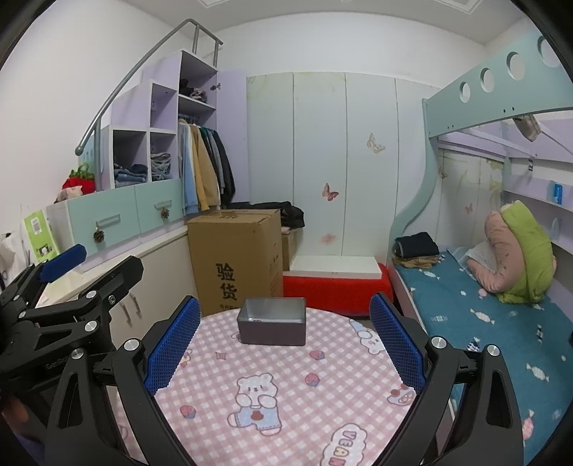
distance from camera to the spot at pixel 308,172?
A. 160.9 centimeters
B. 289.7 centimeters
A
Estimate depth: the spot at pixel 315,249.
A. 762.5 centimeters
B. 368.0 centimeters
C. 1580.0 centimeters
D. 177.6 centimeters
D
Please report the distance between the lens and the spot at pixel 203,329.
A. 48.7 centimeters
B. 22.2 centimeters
A
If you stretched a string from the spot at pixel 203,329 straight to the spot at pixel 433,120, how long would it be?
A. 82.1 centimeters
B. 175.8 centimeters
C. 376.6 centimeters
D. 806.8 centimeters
B
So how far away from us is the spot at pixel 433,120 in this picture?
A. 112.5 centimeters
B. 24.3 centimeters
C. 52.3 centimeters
A
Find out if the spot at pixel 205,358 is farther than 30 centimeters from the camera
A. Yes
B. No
A
